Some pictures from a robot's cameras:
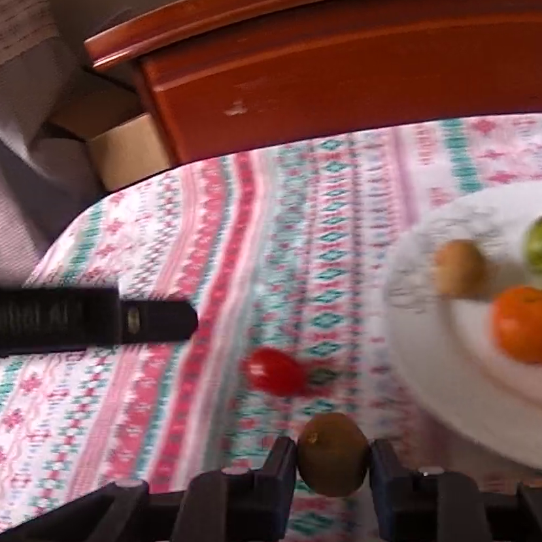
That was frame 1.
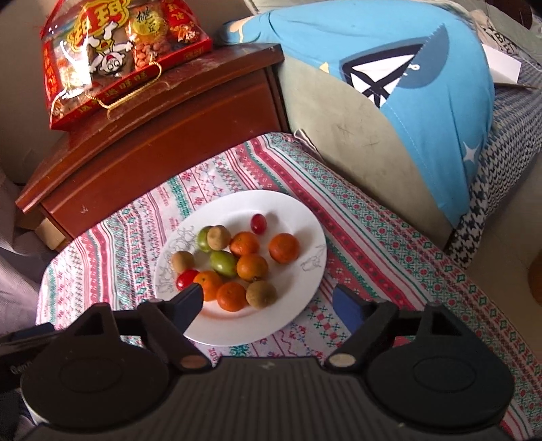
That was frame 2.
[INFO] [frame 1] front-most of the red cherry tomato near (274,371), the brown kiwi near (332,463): brown kiwi
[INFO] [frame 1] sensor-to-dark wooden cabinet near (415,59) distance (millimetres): 308
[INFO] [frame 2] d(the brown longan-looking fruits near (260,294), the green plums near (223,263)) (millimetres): 56
